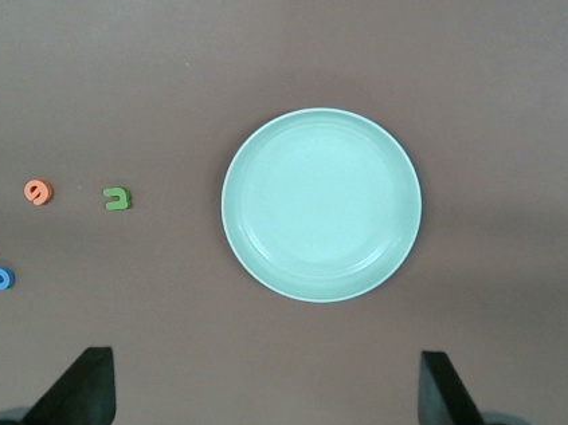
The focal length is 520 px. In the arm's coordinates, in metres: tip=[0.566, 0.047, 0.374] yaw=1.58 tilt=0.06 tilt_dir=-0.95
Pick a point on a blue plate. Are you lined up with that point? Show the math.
Blue plate: at (321, 195)
Spot straight below the gripper: (309, 177)
Error right in the picture ≈ 0.012 m
Error up in the picture ≈ -0.019 m
Picture right, in the arm's axes = (cos(yaw), sin(yaw)) = (cos(1.58), sin(1.58)) = (-0.009, 1.000)
Picture up, in the arm's axes = (-sin(yaw), cos(yaw)) = (-1.000, -0.009)
Move = error right × picture right + error up × picture up = 0.012 × (-0.009, 1.000) + (-0.019) × (-1.000, -0.009) = (0.019, 0.012) m
New position = tip + move = (0.566, 0.047) + (0.019, 0.012) = (0.585, 0.059) m
Length of the move = √(0.019² + 0.012²) = 0.022 m
Lined up (within 0.02 m)? 0.022 ≥ 0.02, so no
